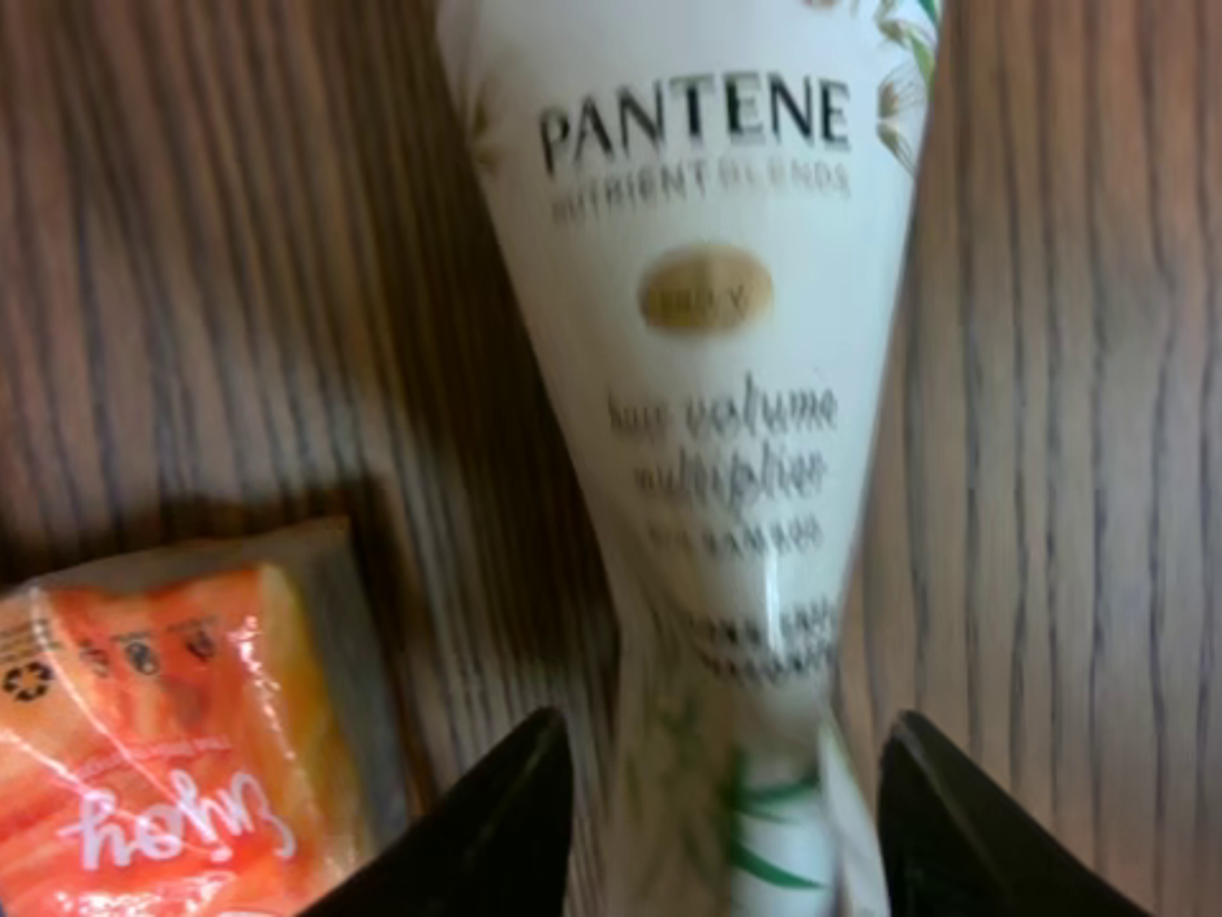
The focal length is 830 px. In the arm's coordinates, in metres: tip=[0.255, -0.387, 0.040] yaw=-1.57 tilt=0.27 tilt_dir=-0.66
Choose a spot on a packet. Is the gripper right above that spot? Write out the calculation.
Packet: pixel (166, 755)
Spot straight below the gripper: (721, 758)
Gap right in the image ≈ -0.065 m
Gap up in the image ≈ -0.002 m
Image right, in the arm's axes = (cos(yaw), sin(yaw)) = (cos(-1.57), sin(-1.57)) = (0.001, -1.000)
Image up, in the arm's axes = (-sin(yaw), cos(yaw)) = (1.000, 0.001)
Move = gap right × image right + gap up × image up = -0.065 × (0.001, -1.000) + (-0.002) × (1.000, 0.001) = (-0.002, 0.065) m
Target = tip + move = (0.255, -0.387) + (-0.002, 0.065) = (0.253, -0.322) m
Distance to move = √((-0.002)² + 0.065²) = 0.065 m
Lined up (within 0.02 m)? 0.065 ≥ 0.02, so no
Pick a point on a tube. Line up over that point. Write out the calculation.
Tube: pixel (693, 128)
Spot straight below the gripper: (721, 758)
Gap right in the image ≈ -0.004 m
Gap up in the image ≈ 0.067 m
Image right, in the arm's axes = (cos(yaw), sin(yaw)) = (cos(-1.57), sin(-1.57)) = (0.001, -1.000)
Image up, in the arm's axes = (-sin(yaw), cos(yaw)) = (1.000, 0.001)
Move = gap right × image right + gap up × image up = -0.004 × (0.001, -1.000) + 0.067 × (1.000, 0.001) = (0.067, 0.004) m
Target = tip + move = (0.255, -0.387) + (0.067, 0.004) = (0.322, -0.383) m
Distance to move = √(0.067² + 0.004²) = 0.067 m
Lined up before moving (within 0.02 m)? 0.067 ≥ 0.02, so no
